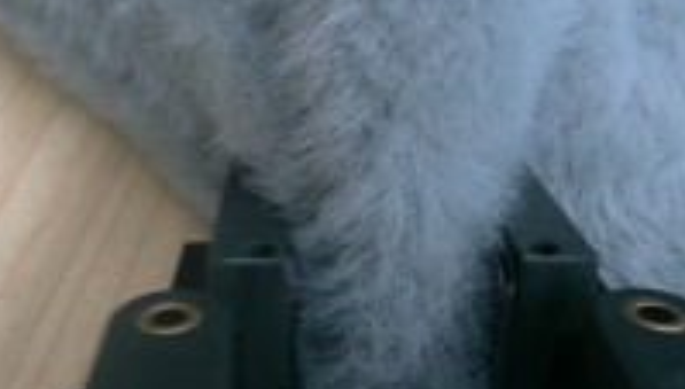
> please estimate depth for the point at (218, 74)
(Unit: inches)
3.8
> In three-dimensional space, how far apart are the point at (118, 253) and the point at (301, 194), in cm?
3.5
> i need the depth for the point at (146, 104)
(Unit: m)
0.100
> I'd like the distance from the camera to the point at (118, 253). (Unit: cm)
11.1
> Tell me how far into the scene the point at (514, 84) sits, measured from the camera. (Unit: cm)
10.1
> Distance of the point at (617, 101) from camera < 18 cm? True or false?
True
